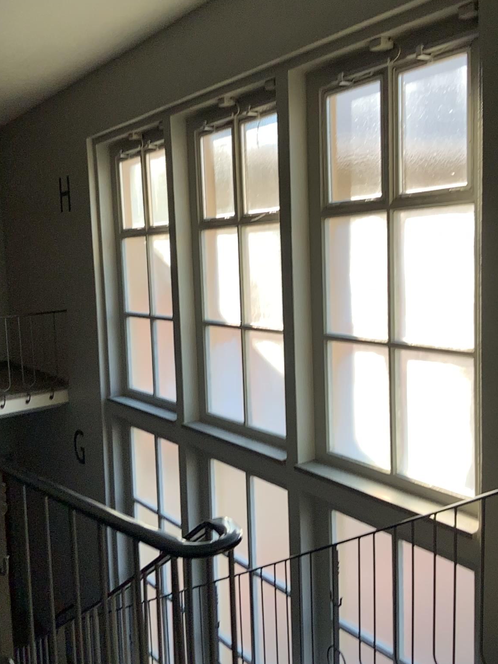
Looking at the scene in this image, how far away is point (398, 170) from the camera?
4108 millimetres

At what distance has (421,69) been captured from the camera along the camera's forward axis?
12.7 ft

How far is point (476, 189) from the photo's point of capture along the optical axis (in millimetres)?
3376

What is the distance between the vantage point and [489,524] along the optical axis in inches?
134

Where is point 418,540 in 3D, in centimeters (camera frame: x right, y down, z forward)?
(97, 119, 397)

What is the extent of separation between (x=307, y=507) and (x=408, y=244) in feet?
6.62

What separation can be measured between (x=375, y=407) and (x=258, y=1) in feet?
9.29

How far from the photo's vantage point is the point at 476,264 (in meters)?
3.38

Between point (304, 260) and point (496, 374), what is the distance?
1.81 metres

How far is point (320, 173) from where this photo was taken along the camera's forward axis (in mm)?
4727

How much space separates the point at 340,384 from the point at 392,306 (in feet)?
2.55

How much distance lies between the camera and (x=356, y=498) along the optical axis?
440 centimetres

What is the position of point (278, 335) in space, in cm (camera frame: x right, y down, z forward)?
(21, 3, 499)

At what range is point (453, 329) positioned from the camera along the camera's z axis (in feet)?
12.9

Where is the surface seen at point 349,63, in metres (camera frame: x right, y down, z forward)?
(0.62, -1.65, 4.25)

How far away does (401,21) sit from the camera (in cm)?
369
